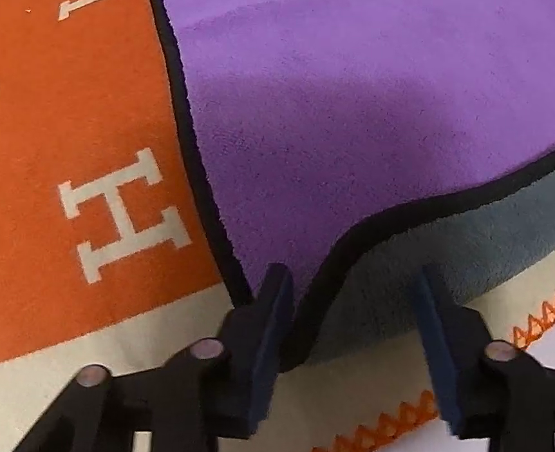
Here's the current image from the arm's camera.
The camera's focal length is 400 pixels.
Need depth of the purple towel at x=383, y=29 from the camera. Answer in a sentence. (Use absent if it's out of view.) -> I'd estimate 17.4 centimetres.
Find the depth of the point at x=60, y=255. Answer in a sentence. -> It's roughly 14.4 centimetres from the lens.
